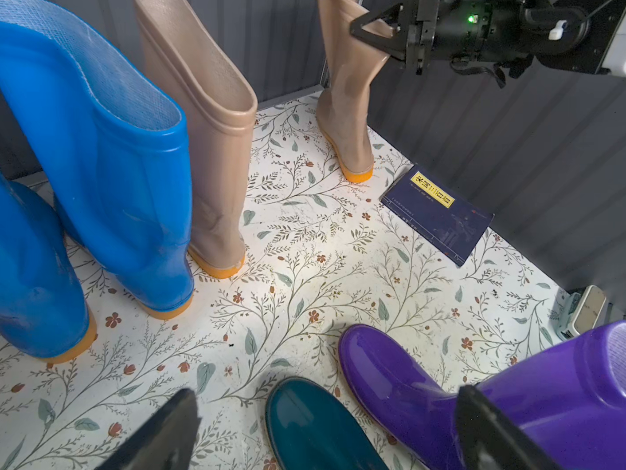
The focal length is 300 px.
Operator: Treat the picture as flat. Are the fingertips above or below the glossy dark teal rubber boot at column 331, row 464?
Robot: Above.
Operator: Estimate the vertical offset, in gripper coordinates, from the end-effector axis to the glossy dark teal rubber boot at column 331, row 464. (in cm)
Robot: Down by 21.1cm.
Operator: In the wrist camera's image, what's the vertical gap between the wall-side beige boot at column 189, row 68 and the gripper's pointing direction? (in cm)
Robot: Up by 8.9cm.
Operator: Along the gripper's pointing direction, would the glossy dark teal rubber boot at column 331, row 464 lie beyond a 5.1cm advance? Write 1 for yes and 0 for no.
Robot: 1
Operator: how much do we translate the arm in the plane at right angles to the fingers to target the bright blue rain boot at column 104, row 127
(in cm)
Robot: Left by 12.6cm and up by 6.1cm.
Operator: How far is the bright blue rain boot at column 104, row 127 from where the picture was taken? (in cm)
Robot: 17.0cm.
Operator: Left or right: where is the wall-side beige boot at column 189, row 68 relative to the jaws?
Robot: Left.
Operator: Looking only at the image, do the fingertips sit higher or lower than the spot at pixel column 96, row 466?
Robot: Higher.
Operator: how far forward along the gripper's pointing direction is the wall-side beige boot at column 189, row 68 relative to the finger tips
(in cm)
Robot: 17.7cm.
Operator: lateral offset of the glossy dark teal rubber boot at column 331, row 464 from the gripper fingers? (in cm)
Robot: Right by 0.7cm.
